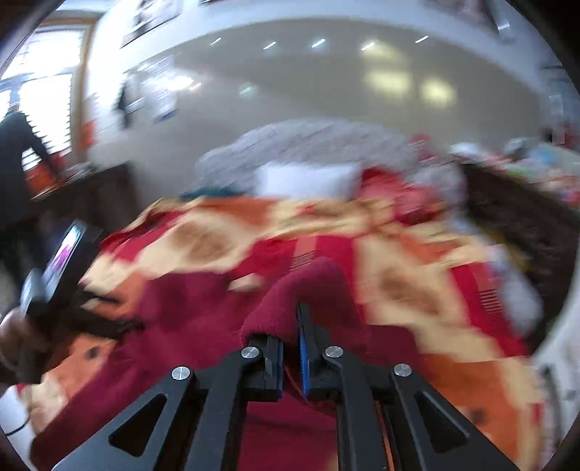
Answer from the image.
<question>Is the blanket seen at x=416, y=290 nearer the camera than pixel x=149, y=121, or is it the reverse?</question>
<answer>The blanket seen at x=416, y=290, it seems.</answer>
<question>What's the depth to pixel x=432, y=161?</question>
<answer>It's about 83.0 cm away.</answer>
<question>How much further from the lens than pixel x=268, y=409 is pixel x=349, y=234?</question>
<answer>Roughly 32.2 cm farther from the camera.</answer>
